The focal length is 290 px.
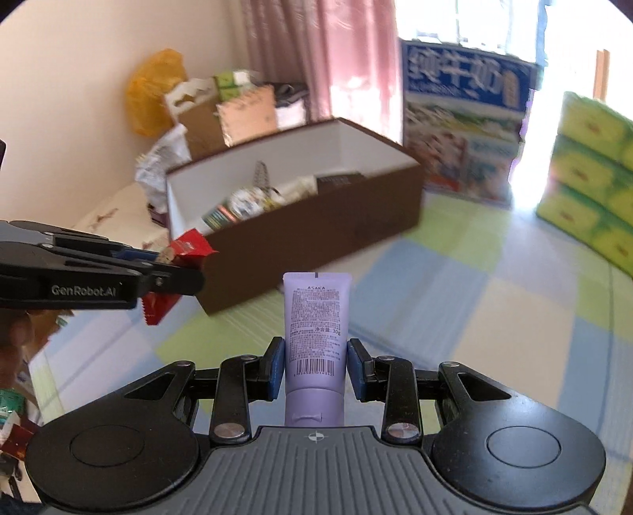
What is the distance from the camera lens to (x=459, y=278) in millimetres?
358

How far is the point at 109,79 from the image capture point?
105.0cm

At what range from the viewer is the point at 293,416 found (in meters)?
0.11

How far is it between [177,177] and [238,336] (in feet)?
1.00

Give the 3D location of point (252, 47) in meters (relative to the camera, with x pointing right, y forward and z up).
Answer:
(-0.402, 1.506, 1.483)

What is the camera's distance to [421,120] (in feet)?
1.38

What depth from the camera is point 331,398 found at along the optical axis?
0.362 feet

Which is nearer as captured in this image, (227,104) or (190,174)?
(190,174)

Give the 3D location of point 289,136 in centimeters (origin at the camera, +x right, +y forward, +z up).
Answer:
(-4.5, 50.2, 25.1)

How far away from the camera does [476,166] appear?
433 millimetres

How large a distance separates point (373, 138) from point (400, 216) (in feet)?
0.50

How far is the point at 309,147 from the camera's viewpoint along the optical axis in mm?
529

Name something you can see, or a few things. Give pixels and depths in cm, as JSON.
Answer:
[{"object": "purple ASAKA tube", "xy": [317, 317], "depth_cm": 12.3}]

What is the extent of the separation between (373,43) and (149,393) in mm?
1612

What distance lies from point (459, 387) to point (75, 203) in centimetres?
183.2

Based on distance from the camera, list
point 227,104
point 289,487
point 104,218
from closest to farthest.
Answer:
point 289,487
point 227,104
point 104,218

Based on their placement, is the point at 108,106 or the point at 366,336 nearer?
the point at 366,336

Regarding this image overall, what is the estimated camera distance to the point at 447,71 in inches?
13.36
